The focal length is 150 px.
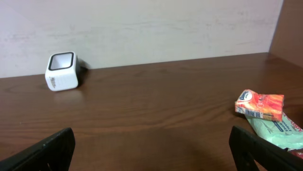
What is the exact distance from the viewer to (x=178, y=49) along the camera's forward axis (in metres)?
0.609

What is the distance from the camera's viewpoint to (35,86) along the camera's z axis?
1.748 ft

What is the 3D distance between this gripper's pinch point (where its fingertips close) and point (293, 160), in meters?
0.066

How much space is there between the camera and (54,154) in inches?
2.92

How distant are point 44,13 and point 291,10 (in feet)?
2.752

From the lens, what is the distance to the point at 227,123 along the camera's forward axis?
324 mm

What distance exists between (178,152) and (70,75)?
385 millimetres

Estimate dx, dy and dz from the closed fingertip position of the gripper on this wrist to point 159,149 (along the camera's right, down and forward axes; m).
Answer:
(0.018, 0.084, 0.187)

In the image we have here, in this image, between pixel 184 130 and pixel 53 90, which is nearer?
pixel 184 130

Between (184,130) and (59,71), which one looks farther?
(59,71)

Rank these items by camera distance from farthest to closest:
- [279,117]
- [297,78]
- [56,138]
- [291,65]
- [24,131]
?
[291,65] → [297,78] → [24,131] → [279,117] → [56,138]

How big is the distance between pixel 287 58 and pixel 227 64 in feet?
0.719

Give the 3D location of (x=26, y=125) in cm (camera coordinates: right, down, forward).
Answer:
(-29.5, 9.7, 36.3)

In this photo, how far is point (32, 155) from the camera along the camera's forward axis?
0.065 m

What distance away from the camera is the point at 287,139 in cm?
25.3

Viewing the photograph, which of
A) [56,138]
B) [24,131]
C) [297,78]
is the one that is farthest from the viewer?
[297,78]

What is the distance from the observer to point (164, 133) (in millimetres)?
315

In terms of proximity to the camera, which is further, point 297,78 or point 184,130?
point 297,78

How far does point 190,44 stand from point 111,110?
1.312 feet

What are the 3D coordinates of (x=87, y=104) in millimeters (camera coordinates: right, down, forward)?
(-171, 54, 417)

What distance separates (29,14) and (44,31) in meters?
0.062

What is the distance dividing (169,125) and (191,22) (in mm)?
404

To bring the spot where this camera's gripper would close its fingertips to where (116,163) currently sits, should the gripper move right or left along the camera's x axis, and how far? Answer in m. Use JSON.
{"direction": "left", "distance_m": 0.058}

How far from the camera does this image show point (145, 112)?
0.375 m

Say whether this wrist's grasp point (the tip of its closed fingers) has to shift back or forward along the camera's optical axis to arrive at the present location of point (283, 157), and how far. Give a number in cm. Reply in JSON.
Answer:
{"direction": "back", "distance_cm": 3.4}

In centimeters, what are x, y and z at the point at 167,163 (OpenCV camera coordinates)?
(3.0, 13.3, 25.8)

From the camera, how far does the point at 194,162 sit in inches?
10.06
